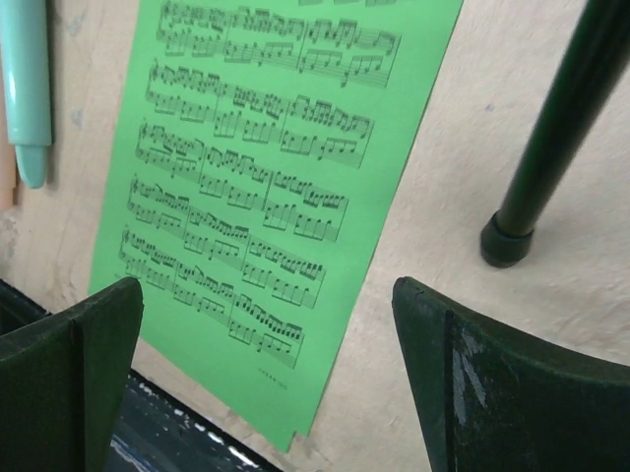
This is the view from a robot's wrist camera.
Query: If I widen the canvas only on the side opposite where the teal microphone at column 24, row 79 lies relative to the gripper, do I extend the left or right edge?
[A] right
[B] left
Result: A
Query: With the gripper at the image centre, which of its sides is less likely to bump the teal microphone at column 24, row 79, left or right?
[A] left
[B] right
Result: B
